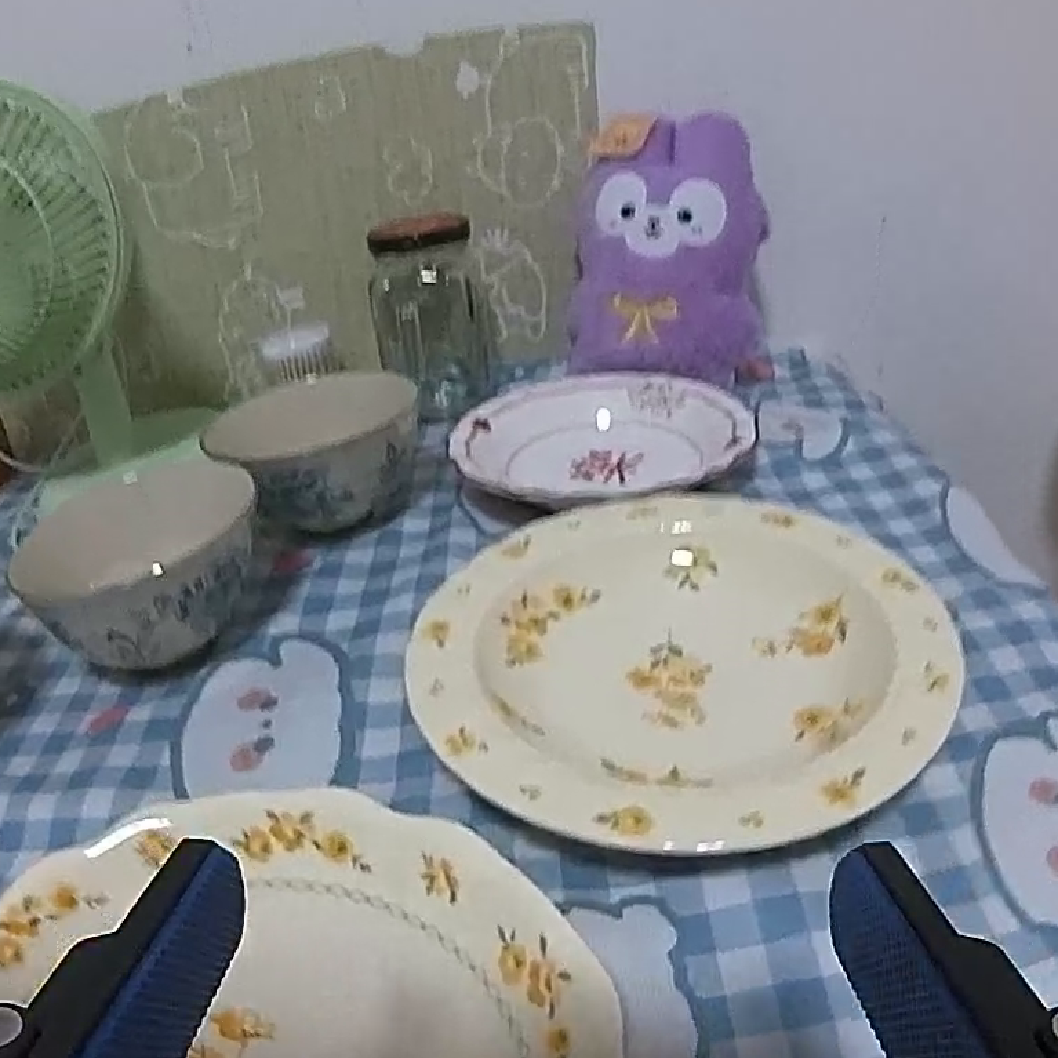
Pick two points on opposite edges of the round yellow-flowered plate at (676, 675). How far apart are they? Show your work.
Actual span ≈ 19.8 cm
Edge pixels: (406, 675), (963, 675)
Apparent span = 963 − 406 = 557 px
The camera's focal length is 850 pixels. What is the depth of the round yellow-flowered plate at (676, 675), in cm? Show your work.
Depth = focal length × actual span / apparent span = 850 × 19.8 / 557 = 30.2 cm
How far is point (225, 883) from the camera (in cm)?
10.5
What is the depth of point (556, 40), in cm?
51.5
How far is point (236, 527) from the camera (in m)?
0.34
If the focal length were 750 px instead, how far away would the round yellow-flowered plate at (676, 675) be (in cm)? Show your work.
Depth = focal length × actual span / apparent span = 750 × 19.8 / 557 = 26.7 cm
